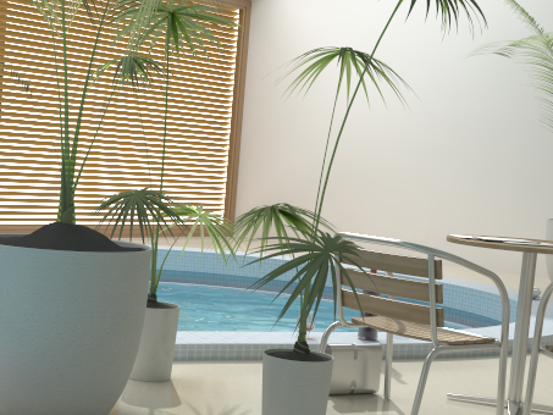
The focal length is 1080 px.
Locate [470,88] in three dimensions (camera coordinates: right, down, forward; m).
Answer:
(2.07, -1.27, 12.11)

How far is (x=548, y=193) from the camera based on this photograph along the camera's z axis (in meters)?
11.6

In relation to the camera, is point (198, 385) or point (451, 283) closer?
point (198, 385)

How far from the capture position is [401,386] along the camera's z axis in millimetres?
5081

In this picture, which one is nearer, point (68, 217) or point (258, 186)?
point (68, 217)

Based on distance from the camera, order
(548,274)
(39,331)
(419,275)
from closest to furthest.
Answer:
(39,331) → (419,275) → (548,274)

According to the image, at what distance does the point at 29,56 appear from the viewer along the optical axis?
11.4m

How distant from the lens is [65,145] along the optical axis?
3.82 meters

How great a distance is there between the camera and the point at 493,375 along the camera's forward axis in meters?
5.59

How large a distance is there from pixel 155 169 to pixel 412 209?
121 inches

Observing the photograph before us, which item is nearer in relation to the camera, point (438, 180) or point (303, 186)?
point (438, 180)

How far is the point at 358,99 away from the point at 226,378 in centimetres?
841

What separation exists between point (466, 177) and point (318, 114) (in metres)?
2.11

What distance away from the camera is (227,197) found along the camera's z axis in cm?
1394

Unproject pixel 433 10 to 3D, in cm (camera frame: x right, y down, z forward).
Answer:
(171, -217, 1239)

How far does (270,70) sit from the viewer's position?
13.7 metres

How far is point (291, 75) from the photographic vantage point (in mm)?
13535

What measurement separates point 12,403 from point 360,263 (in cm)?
149

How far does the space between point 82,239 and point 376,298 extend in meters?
1.23

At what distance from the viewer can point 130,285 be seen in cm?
370

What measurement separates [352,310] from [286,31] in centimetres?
503

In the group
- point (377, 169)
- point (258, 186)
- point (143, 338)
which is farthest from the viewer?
point (258, 186)

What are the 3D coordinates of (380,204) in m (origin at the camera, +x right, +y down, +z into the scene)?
(1.18, -0.03, 12.75)
